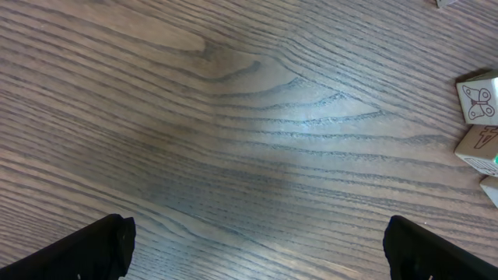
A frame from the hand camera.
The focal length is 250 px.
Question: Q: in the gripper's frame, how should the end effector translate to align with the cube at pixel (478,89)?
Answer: 14.8 centimetres right, 3.1 centimetres up.

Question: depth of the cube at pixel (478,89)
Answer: 16.2 centimetres.

